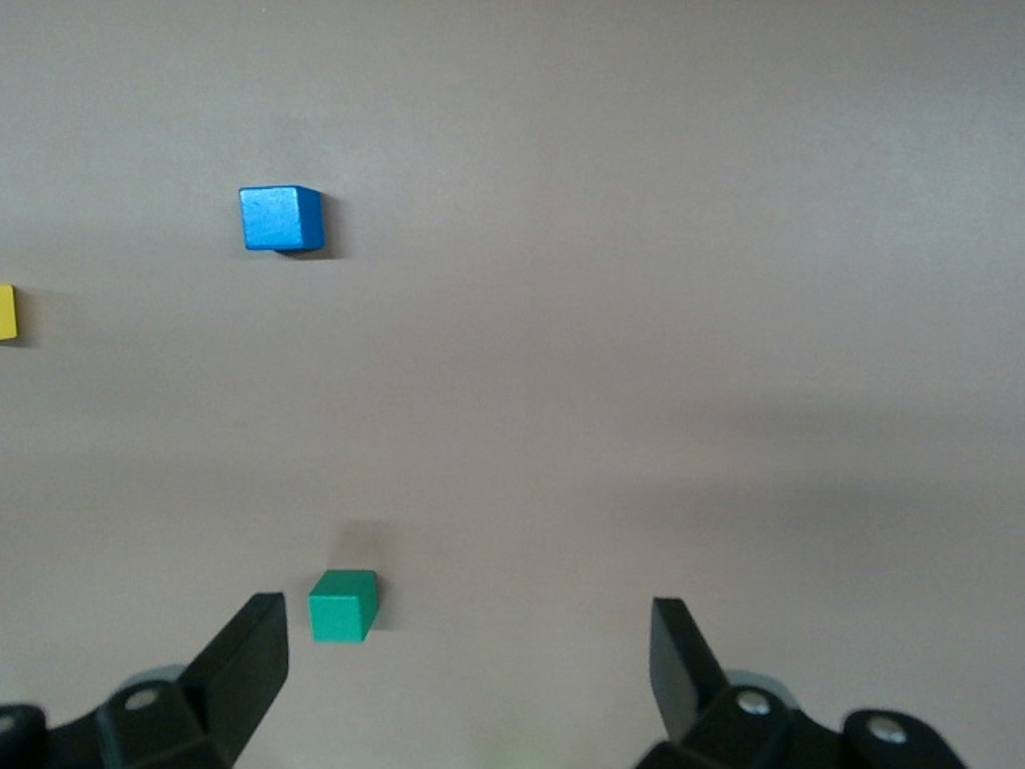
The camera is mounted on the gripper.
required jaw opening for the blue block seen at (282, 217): 65 mm.
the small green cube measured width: 65 mm.
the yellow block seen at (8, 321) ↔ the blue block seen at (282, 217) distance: 302 mm.
